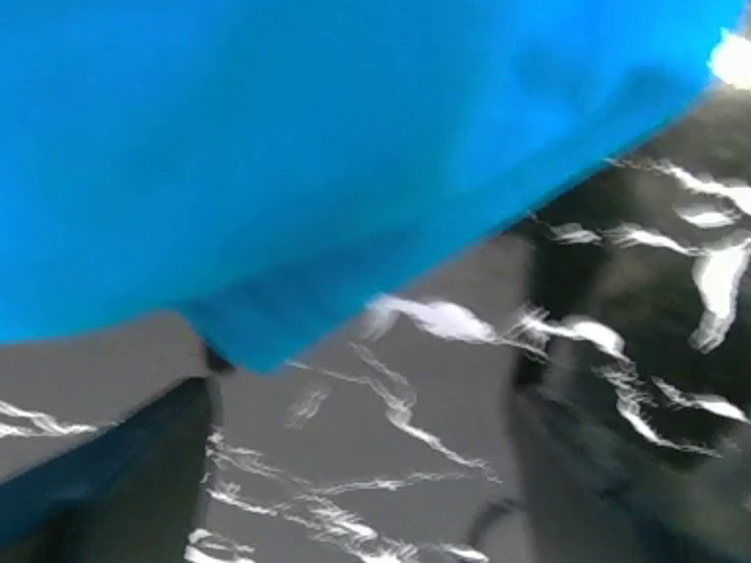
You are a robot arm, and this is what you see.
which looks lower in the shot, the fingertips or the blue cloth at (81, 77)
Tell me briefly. In the shot, the fingertips appear lower than the blue cloth at (81, 77).
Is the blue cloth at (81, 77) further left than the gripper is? yes
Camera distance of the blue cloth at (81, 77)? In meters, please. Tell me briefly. About 0.11 meters from the camera.
